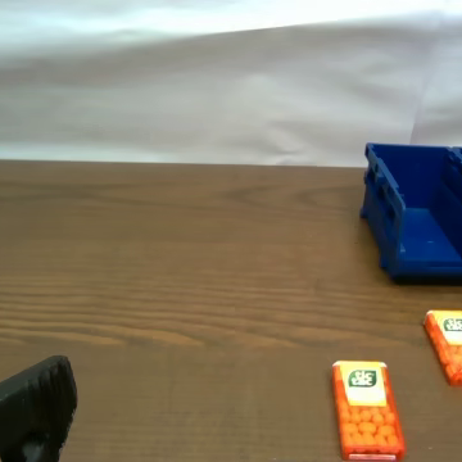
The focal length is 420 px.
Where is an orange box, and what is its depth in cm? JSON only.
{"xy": [371, 435], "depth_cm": 25.2}
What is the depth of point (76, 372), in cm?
29.8
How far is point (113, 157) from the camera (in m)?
0.615
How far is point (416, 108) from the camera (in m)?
0.568
